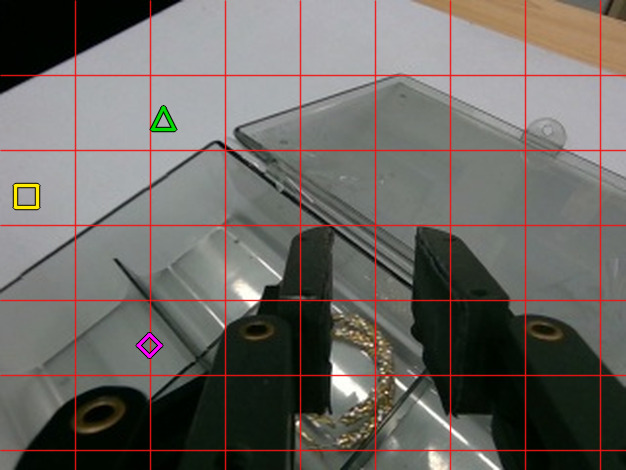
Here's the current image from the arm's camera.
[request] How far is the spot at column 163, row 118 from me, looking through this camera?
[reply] 0.264 m
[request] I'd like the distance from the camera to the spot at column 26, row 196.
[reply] 0.240 m
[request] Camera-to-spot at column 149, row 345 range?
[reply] 0.176 m
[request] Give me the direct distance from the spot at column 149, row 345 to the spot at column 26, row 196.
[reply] 0.128 m
